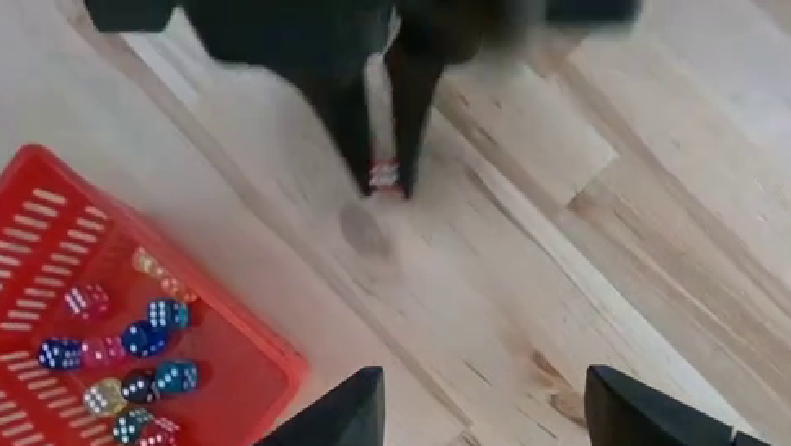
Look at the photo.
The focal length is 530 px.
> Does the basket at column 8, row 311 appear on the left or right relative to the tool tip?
Pretty sure it's left.
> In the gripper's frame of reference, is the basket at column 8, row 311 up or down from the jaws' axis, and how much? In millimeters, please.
Move 41 mm down.
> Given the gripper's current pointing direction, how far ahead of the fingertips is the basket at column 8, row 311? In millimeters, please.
136 mm from the fingertips.
